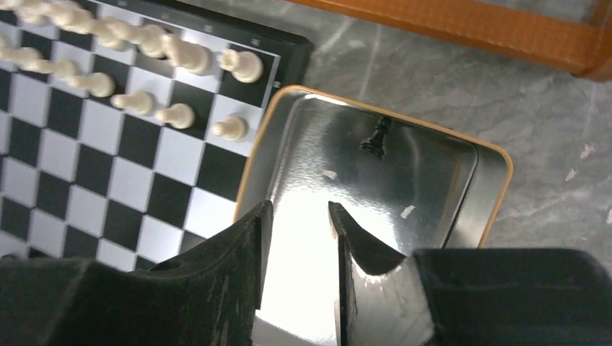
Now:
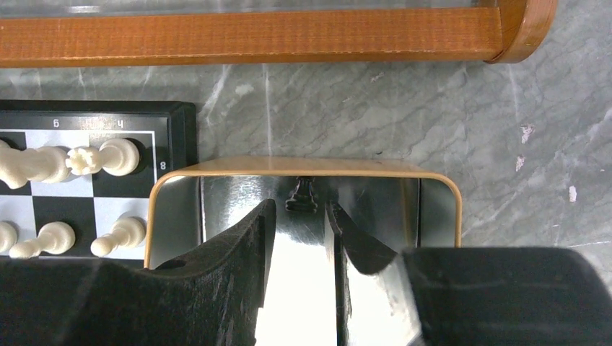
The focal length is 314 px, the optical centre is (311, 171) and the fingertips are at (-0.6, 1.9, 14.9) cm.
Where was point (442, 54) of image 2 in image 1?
[537, 57]
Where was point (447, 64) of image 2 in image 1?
[538, 70]
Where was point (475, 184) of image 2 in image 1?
[524, 180]
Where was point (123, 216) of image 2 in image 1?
[233, 115]
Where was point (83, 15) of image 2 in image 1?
out of view
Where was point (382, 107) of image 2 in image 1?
[466, 91]
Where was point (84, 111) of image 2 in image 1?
[230, 24]
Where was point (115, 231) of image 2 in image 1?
[228, 122]
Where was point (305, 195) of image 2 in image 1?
[378, 142]
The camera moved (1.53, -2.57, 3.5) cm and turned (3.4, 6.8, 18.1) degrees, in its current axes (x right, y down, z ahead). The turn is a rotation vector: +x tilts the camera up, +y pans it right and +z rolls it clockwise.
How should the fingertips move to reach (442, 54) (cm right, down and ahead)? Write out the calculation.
Same point in image 1: (537, 57)
Lens distortion: small
Corrected for the turn = (537, 57) rotated by (-3.4, -6.8, -18.1) degrees = (442, 31)
Shift in y = 31 − 54 = -23 px
Pixels from centre = 31 − 171 = -140 px
Depth = (focal length × move down − pixels from centre × move ahead) / shift = (314 × (-2.57) − (-140) × 3.5) / (-23) = (-806.98 − (-490)) / (-23) = -316.98 / (-23) = 13.8 cm
Right of the camera = (x − centre x) × depth / focal length = (442 − 311) × 13.8 / 314 = 5.8 cm
Down from the camera = (y − centre y) × depth / focal length = (54 − 171) × 13.8 / 314 = -5.1 cm
From the fingertips = (right, down, depth) − fingertips = (5.8, -5.1, 13.8) − (-0.6, 1.9, 14.9) = (6.4, -7.0, -1.1) cm
Is that point where the fingertips would close? no
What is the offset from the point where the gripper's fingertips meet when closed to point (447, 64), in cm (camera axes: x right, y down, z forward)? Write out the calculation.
Same point in image 1: (538, 70)
Lens distortion: small
Corrected for the turn = (538, 70) rotated by (-3.4, -6.8, -18.1) degrees = (447, 42)
Shift in y = 42 − 64 = -22 px
Pixels from centre = 42 − 171 = -129 px
Depth = (focal length × move down − pixels from centre × move ahead) / shift = (314 × (-2.57) − (-129) × 3.5) / (-22) = (-806.98 − (-451.5)) / (-22) = -355.48 / (-22) = 16.2 cm
Right of the camera = (x − centre x) × depth / focal length = (447 − 311) × 16.2 / 314 = 7.0 cm
Down from the camera = (y − centre y) × depth / focal length = (64 − 171) × 16.2 / 314 = -5.5 cm
From the fingertips = (right, down, depth) − fingertips = (7.0, -5.5, 16.2) − (-0.6, 1.9, 14.9) = (7.6, -7.4, 1.3) cm
Is that point where the fingertips would close? no
